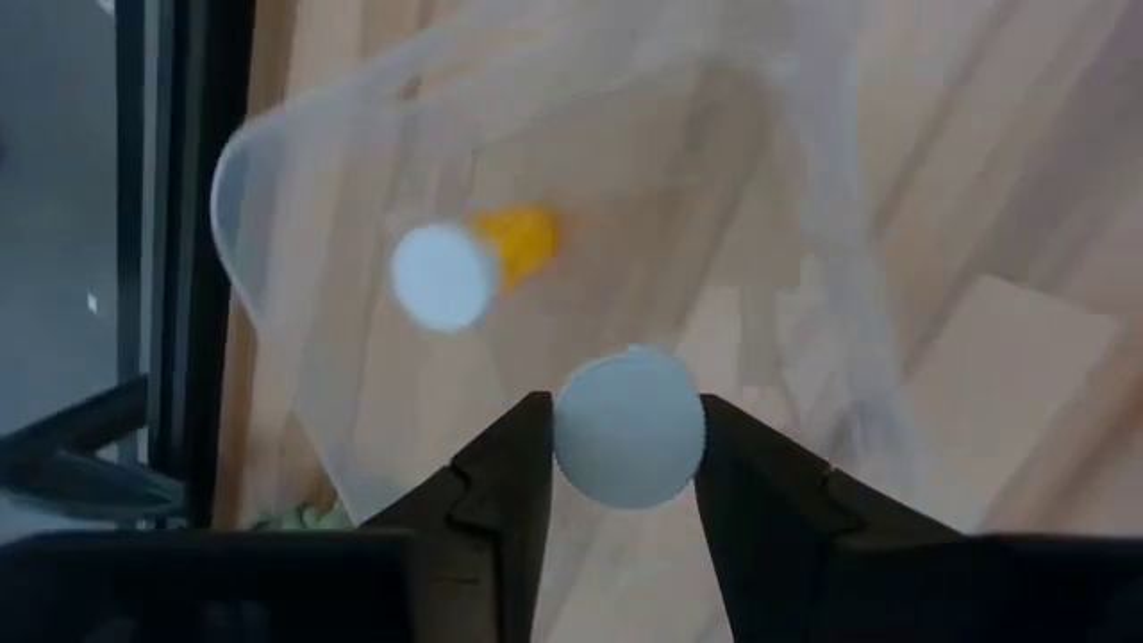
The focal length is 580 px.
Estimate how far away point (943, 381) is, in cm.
17.8
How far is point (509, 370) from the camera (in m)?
0.22
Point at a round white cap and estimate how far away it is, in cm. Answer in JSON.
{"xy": [629, 427], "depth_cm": 9.2}
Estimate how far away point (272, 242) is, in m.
0.23
